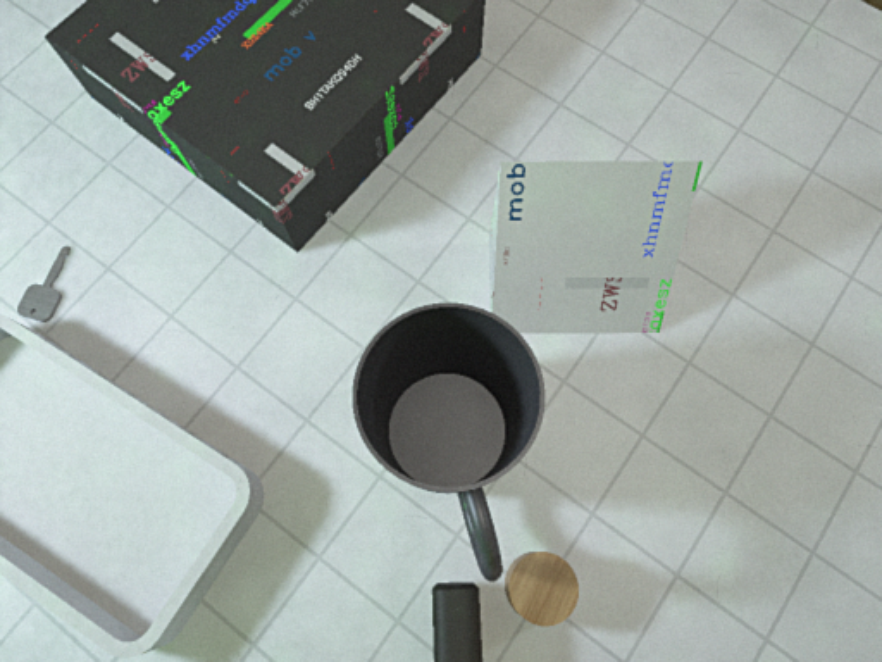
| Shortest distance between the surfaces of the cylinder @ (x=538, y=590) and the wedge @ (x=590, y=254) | 132 mm |
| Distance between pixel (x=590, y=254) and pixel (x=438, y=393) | 123 mm |
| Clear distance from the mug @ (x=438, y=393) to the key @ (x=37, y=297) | 226 mm |
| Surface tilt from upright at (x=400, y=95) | 0 deg |
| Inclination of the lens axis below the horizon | 72 deg |
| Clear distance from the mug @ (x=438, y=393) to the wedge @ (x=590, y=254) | 32 mm |
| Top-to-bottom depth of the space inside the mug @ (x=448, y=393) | 100 mm |
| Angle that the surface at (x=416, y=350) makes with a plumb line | 4 deg |
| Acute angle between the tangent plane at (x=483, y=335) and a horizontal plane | 86 deg |
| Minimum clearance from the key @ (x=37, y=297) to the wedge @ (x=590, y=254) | 278 mm |
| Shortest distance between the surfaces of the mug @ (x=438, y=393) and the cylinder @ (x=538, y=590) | 14 mm |
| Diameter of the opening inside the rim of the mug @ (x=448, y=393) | 84 mm |
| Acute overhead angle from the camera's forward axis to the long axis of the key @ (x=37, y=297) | 16 deg |
